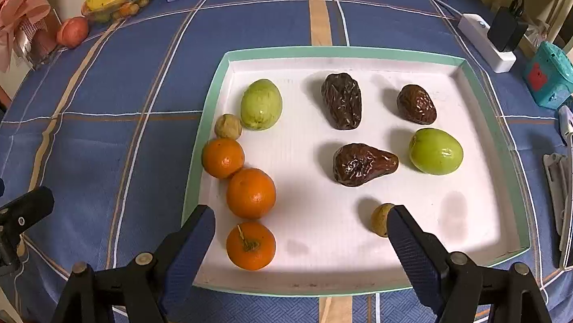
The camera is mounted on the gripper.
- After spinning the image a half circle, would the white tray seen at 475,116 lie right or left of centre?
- left
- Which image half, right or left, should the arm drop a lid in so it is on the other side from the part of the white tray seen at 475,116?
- left
